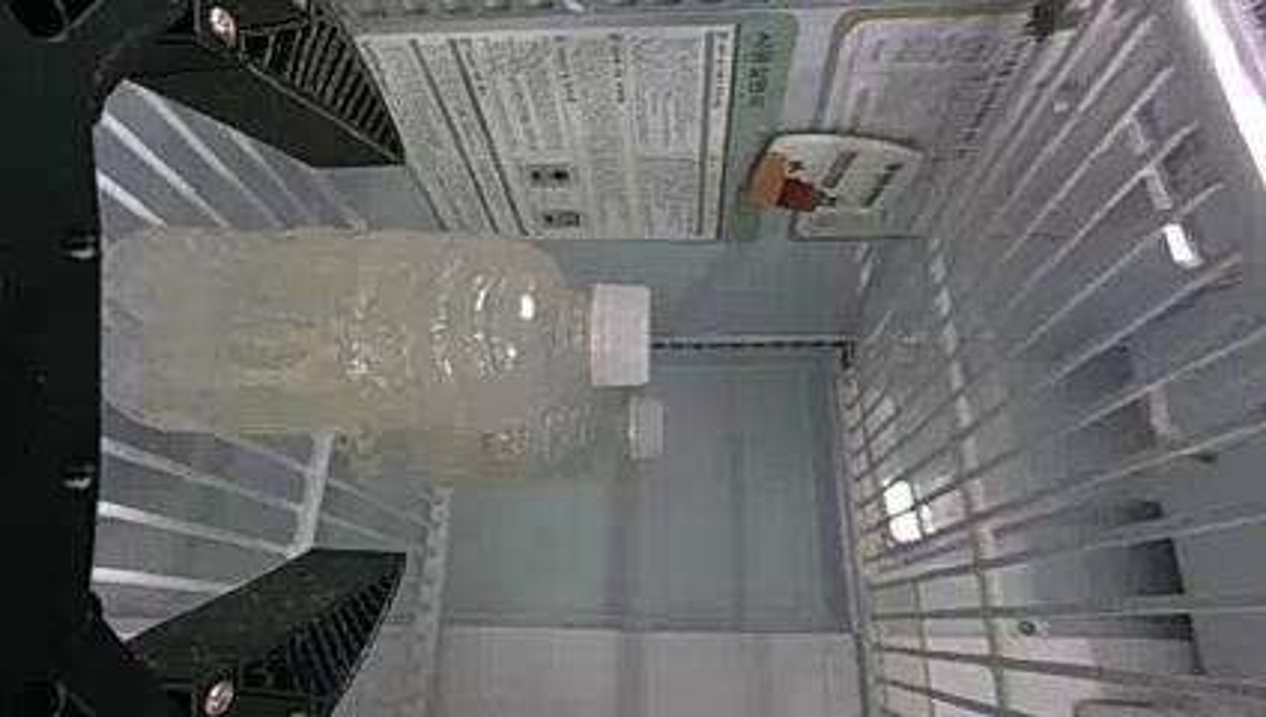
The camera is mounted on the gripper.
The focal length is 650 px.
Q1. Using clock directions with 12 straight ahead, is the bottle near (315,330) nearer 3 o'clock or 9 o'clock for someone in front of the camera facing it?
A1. 3 o'clock

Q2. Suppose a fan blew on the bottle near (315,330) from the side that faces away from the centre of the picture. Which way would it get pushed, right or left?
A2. right

